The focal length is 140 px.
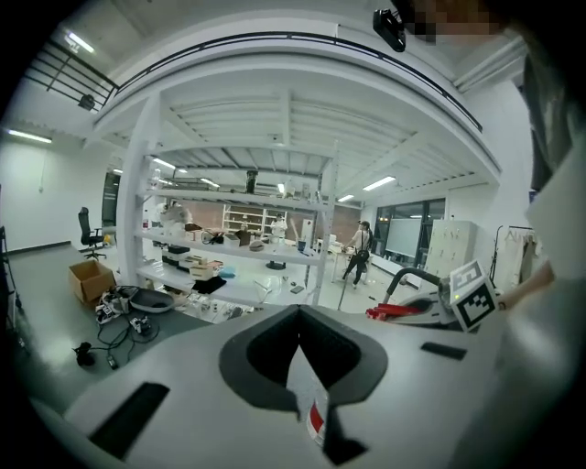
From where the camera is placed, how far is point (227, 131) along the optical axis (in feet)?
6.974

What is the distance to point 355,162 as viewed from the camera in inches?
111.30

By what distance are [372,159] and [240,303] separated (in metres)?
3.405

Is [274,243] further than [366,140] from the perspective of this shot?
No

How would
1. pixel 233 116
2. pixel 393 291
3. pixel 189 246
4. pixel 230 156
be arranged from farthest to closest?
pixel 233 116
pixel 230 156
pixel 189 246
pixel 393 291

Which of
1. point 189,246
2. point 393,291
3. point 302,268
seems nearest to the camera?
point 393,291

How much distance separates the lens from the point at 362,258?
2.819 metres

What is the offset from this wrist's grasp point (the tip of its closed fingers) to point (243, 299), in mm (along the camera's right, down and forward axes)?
(-449, 477, 943)

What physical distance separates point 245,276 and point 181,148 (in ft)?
4.752

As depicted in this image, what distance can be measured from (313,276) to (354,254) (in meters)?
1.223

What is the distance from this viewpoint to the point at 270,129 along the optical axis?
208.4cm

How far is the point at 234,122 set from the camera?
1869mm

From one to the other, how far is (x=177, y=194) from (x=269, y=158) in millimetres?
897

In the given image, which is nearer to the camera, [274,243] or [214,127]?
[274,243]

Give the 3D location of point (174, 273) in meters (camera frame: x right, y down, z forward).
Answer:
(-1.308, 0.398, 1.181)

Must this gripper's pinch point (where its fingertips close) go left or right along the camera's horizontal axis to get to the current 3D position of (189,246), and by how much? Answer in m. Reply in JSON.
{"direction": "left", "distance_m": 0.901}

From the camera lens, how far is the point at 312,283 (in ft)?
10.188

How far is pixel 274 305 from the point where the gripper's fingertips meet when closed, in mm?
1108

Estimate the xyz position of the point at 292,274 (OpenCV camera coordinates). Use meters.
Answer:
(-0.090, 0.974, 3.475)

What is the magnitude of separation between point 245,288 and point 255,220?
4.633 m

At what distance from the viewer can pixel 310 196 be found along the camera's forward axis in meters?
1.035

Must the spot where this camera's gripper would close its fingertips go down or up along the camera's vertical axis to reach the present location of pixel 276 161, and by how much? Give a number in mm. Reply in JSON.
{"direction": "up", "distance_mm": 803}

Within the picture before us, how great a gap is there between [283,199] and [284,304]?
851mm

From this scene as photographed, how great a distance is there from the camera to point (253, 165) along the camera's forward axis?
142.4 cm

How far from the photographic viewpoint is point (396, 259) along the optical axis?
431.0cm

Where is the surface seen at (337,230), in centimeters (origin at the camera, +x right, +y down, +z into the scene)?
(168.2, -24.8, 549.7)
